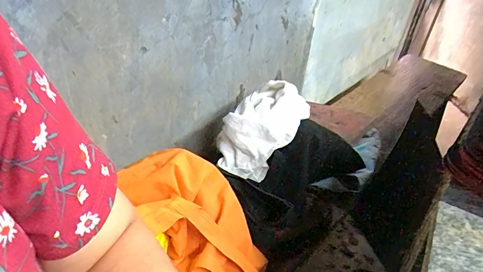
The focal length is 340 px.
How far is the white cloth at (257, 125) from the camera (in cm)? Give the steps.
Edge pixels: (292, 83), (226, 172)
Physical span ≈ 23.2 cm
Apparent span = √((292 - 226)² + (172 - 83)²) = 111 px
Distance = focal length × physical span / apparent span = 340 × 23.2 / 111 = 71.1 cm
